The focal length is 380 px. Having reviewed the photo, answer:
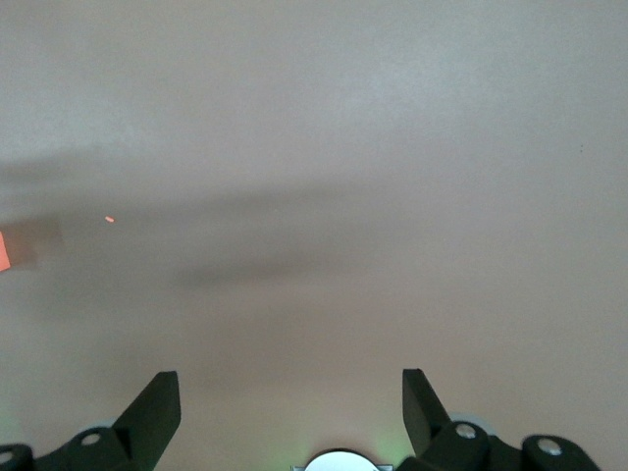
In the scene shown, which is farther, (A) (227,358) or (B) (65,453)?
(A) (227,358)

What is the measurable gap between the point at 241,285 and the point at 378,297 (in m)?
0.219

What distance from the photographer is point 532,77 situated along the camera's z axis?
0.496 m

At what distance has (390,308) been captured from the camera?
60.0cm

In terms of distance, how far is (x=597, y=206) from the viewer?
0.530m

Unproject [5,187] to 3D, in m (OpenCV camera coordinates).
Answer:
(-0.502, -0.079, 0.606)

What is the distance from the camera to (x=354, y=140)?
53.9cm

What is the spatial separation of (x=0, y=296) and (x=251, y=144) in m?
0.530

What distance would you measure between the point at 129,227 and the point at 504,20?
614 millimetres

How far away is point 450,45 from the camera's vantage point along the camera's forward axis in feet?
1.627

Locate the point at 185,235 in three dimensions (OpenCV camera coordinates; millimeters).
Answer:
(-207, -2, 600)

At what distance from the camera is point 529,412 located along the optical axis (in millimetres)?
624

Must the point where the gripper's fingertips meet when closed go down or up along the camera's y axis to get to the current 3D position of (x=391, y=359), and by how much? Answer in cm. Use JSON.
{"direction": "down", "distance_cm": 14.2}

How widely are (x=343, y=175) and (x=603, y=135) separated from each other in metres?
0.354

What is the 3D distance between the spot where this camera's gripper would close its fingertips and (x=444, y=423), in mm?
70

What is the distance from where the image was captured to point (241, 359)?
64.9 centimetres

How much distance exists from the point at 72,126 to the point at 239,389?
1.655 ft

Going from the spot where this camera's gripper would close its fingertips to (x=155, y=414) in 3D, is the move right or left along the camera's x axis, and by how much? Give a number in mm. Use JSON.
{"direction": "left", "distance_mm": 43}

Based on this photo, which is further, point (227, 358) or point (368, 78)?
point (227, 358)

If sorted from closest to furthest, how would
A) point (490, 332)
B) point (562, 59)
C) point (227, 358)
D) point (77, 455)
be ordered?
point (77, 455) → point (562, 59) → point (490, 332) → point (227, 358)

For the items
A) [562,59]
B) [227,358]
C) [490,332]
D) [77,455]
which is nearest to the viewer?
[77,455]

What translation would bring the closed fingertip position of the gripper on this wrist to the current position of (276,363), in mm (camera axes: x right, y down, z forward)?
(-58, 155, 481)

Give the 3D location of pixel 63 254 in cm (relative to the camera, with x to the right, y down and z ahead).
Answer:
(-42.3, 2.9, 62.8)

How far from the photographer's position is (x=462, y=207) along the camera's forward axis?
21.61 inches

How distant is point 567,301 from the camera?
0.570m

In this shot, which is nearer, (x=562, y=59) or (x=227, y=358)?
(x=562, y=59)

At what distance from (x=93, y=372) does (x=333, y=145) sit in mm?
588
